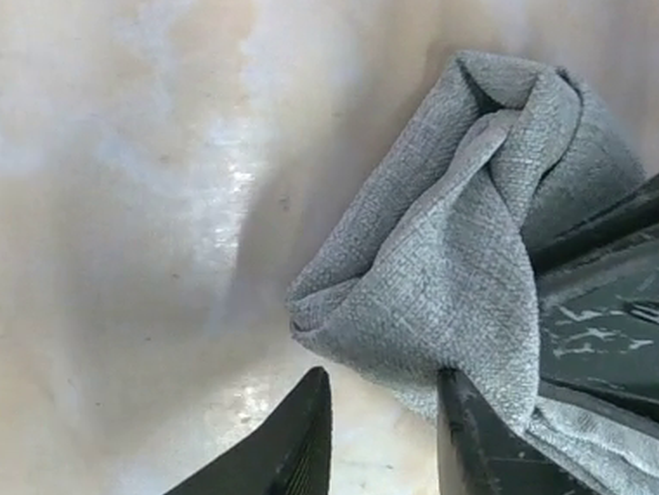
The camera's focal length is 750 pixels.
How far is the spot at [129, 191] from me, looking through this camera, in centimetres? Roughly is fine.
around 14cm
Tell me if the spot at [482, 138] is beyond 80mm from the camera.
yes
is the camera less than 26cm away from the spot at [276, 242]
yes
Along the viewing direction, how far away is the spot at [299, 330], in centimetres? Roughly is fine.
around 15cm
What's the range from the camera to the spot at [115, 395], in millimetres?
around 145mm
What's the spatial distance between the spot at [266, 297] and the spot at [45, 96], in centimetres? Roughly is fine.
around 6cm
